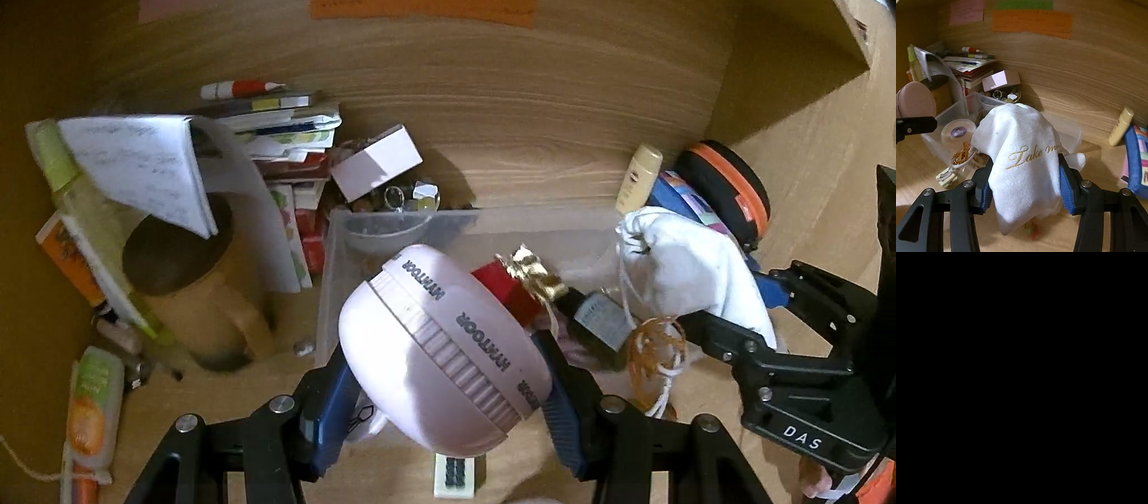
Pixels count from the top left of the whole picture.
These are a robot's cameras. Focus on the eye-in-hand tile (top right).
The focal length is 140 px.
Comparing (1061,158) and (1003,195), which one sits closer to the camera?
(1003,195)

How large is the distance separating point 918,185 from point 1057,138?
0.887ft

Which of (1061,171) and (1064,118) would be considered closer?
(1061,171)

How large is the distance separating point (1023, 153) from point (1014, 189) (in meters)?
0.024

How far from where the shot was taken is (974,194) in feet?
0.237

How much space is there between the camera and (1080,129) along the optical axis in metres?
0.233

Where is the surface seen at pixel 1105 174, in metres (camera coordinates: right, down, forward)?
(0.173, 0.103, 0.239)

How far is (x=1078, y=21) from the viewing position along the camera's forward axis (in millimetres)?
217

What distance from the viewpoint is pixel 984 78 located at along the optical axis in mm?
324

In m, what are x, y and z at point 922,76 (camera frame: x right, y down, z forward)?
(-0.282, -0.137, 0.301)

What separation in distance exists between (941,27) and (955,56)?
0.189 meters

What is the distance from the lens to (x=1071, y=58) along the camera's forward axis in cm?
27.7

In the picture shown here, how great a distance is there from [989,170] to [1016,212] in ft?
0.110

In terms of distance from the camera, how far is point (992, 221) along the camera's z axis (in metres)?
0.174

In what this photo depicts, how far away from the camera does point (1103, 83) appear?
0.274m

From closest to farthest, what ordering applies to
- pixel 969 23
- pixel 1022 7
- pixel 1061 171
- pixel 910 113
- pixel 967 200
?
pixel 967 200 < pixel 1061 171 < pixel 910 113 < pixel 1022 7 < pixel 969 23

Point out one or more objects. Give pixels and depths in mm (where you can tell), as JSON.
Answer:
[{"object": "tape roll", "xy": [958, 131], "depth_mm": 227}, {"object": "blue patterned pouch", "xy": [1143, 162]}, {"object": "bin", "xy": [953, 110], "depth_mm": 268}, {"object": "white drawstring pouch", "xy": [1023, 149], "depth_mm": 92}, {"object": "cream tube", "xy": [1121, 126], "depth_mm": 259}]

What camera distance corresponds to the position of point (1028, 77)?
1.153 ft
